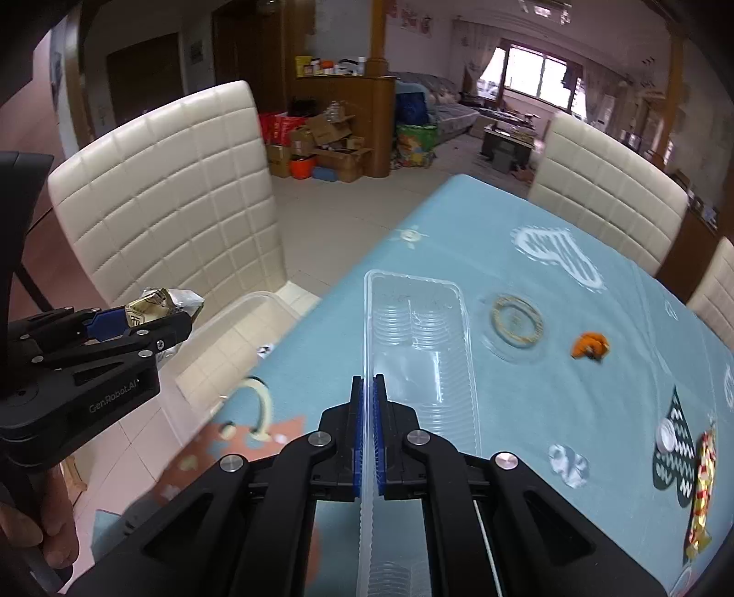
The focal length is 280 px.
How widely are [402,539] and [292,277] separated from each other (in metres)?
1.345

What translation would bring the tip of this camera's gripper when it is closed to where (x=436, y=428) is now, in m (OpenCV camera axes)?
(0.035, 0.024, 0.007)

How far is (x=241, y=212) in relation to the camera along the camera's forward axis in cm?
48.3

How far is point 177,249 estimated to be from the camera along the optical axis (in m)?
0.407

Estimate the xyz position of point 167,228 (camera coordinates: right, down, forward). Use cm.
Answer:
(-33.7, -14.1, 37.3)

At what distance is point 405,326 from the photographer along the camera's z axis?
0.512 ft

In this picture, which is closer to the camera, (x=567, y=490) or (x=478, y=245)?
(x=567, y=490)

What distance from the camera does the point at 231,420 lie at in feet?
0.618

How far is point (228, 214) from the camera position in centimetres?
46.2

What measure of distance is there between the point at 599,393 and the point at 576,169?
1.642 feet

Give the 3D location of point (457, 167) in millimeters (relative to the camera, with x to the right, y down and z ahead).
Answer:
(909, -1459, 2477)

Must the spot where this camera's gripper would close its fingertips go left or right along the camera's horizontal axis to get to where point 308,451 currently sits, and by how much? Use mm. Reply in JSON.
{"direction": "left", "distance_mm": 18}

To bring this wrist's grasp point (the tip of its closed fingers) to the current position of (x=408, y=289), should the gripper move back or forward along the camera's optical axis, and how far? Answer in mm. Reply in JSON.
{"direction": "forward", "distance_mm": 22}

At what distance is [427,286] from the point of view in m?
0.151

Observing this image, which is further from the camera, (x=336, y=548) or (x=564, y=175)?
(x=564, y=175)

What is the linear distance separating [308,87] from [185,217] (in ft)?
7.223

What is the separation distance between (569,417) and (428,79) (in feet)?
16.262

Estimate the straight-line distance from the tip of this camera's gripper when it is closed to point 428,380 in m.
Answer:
0.037

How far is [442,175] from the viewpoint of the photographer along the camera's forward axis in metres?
2.293

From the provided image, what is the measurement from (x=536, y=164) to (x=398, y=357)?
391.4cm

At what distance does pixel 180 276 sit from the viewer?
0.436 m

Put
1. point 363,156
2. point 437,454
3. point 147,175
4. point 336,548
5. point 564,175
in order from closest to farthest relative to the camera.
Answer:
point 437,454 < point 336,548 < point 147,175 < point 564,175 < point 363,156

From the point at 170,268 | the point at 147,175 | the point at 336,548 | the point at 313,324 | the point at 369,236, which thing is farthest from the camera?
the point at 369,236

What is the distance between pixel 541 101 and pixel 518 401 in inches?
244.16

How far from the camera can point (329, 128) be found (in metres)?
1.768

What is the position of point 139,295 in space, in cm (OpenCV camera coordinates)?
(-38.9, -3.0, 36.5)

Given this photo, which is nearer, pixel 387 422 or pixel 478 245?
pixel 387 422
